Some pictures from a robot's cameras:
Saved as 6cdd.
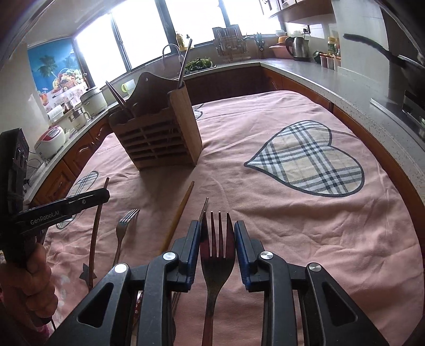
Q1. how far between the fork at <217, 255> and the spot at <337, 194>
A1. Straight line: 6.8 inches.

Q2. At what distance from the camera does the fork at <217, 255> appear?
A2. Roughly 4.4 inches.

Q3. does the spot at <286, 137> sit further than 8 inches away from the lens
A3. Yes.

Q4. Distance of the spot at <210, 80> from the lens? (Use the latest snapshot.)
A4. That's 43.4 inches.

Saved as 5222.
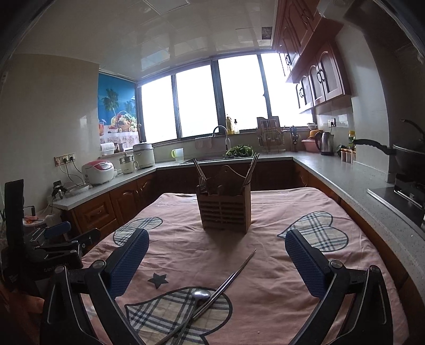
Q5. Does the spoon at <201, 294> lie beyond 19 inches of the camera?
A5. No.

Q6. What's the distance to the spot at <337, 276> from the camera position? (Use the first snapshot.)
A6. About 4.1 inches from the camera.

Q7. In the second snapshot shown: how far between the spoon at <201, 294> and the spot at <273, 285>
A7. Best guess: 5.4 inches.

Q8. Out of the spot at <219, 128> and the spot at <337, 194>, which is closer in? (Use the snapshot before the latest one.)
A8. That would be the spot at <337, 194>.

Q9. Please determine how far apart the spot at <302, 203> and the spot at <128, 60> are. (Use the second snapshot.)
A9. Best guess: 95.2 inches.

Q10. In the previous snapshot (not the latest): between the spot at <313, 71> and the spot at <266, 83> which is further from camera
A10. The spot at <266, 83> is the more distant one.

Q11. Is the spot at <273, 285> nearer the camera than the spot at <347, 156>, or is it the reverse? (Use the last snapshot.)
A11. The spot at <273, 285>, it seems.

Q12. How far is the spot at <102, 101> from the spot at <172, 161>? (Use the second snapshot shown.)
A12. Just about 52.0 inches.

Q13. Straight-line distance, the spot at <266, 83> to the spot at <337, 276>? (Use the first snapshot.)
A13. Best guess: 48.3 inches.

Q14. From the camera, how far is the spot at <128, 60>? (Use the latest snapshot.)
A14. Maybe 57.8 inches.

